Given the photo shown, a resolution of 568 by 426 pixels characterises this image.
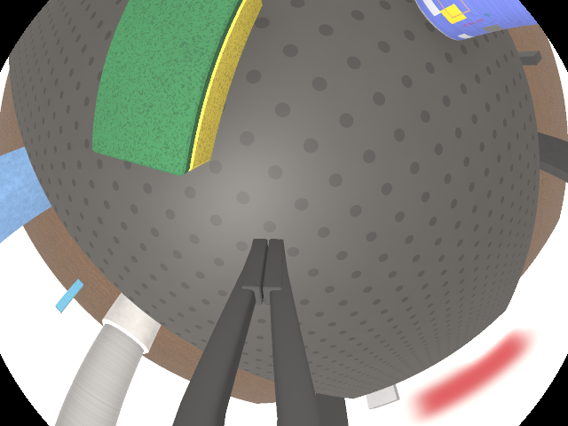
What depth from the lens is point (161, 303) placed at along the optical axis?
163mm

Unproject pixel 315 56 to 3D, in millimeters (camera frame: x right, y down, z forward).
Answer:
(16, -82, 79)

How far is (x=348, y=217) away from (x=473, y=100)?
0.444 ft

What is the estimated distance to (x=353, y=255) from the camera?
131 mm

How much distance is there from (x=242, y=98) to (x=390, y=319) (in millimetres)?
236

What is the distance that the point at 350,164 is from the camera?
104 mm

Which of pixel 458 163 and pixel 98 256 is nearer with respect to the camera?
pixel 458 163

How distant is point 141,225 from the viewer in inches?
4.85

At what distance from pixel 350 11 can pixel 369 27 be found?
0.048 ft

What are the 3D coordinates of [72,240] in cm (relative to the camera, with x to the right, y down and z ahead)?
(-235.2, 30.1, 126.3)

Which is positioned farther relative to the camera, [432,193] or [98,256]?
[98,256]

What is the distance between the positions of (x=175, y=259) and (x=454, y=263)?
25.5cm

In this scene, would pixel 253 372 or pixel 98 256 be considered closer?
pixel 98 256

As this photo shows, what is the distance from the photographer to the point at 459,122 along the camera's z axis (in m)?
0.087

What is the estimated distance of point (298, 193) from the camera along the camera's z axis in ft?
0.368

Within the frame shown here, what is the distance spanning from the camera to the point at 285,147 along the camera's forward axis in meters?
0.101

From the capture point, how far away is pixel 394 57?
75 mm
